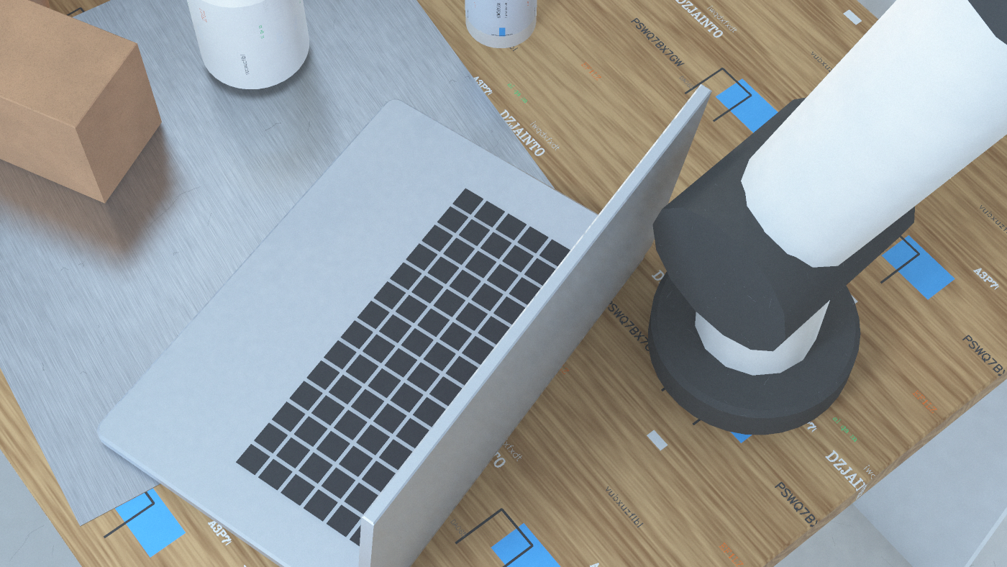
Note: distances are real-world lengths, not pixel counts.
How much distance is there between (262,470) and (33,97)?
0.304 metres

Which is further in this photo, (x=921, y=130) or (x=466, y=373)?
(x=466, y=373)

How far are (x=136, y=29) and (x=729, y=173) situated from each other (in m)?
0.540

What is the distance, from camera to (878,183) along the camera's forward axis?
2.755 ft

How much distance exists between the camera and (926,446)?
1739 mm

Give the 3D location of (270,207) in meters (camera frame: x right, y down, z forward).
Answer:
(-0.171, -0.056, 1.209)

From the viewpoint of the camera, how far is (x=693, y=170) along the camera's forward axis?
4.023 ft

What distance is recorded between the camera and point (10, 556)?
1.941 meters

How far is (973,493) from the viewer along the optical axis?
5.615ft

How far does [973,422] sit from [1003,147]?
46.9 centimetres

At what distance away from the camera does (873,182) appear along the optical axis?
33.05 inches

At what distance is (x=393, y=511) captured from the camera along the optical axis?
2.915ft

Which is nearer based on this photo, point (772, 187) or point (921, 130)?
point (921, 130)

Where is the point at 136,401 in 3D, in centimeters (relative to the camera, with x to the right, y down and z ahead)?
(-24.9, 8.0, 111.9)

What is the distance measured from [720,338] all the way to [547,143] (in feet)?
0.771

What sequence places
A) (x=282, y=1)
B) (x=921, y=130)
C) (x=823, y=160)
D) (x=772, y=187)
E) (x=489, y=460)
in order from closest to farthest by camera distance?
(x=921, y=130) < (x=823, y=160) < (x=772, y=187) < (x=489, y=460) < (x=282, y=1)

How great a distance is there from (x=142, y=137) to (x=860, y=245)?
0.560m

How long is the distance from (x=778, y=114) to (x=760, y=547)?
0.284 metres

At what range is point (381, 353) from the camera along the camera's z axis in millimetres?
1136

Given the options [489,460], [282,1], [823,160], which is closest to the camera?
[823,160]

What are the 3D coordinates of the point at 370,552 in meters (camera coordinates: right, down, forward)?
(-0.073, 0.147, 0.904)

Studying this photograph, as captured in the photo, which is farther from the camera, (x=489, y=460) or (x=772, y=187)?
(x=489, y=460)

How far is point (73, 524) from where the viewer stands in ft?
3.574
